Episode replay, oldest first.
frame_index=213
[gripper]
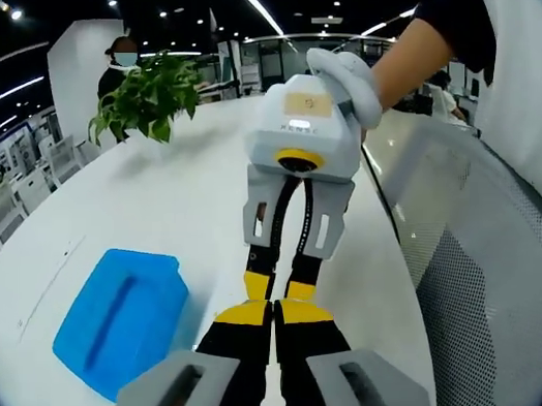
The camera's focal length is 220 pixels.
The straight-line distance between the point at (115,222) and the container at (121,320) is 25.1 cm.
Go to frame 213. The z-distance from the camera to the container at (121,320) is 19.2 cm.
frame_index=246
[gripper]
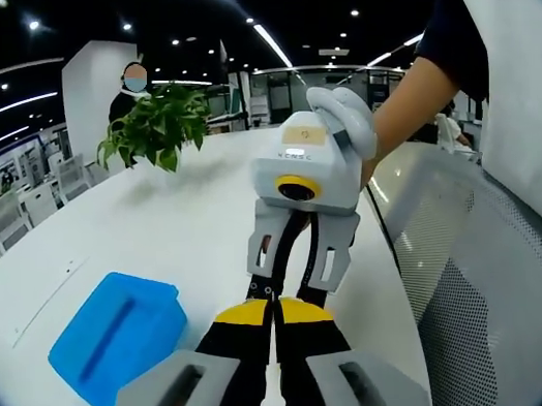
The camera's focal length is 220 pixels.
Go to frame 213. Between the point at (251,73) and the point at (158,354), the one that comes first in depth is the point at (158,354).
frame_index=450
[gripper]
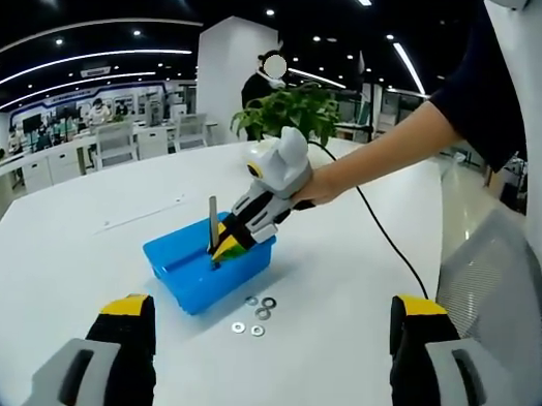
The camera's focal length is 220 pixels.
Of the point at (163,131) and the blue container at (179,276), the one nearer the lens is the blue container at (179,276).
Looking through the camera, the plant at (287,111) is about 68.4 cm away.
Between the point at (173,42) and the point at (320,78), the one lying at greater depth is the point at (320,78).
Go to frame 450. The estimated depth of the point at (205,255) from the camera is 34.6 cm.
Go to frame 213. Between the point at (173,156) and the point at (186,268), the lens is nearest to the point at (186,268).
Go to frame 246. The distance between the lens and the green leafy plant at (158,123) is 52.4 cm.
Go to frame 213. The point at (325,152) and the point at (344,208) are 6.6 cm apart.
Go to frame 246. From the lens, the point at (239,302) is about 24.9 cm away.
